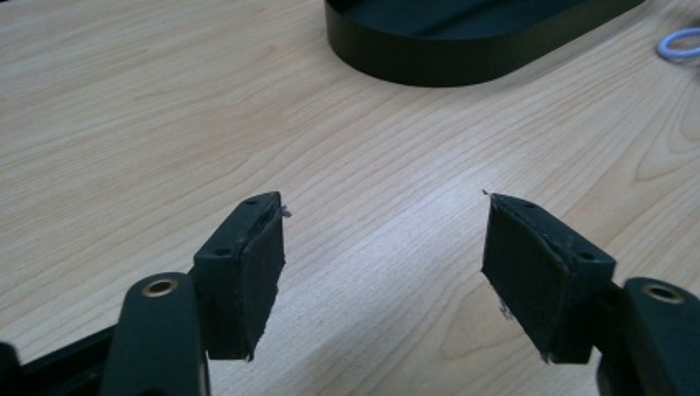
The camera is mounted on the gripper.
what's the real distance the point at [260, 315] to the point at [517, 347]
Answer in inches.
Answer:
That's roughly 3.7 inches.
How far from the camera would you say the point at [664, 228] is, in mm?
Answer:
Looks like 150 millimeters.
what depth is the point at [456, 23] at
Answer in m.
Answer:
Roughly 0.262 meters.
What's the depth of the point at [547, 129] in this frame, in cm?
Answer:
Roughly 19.1 centimeters from the viewpoint.
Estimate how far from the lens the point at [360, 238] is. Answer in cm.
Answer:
Looks like 15.5 centimeters.
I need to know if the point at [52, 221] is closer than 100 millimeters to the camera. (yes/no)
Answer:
No
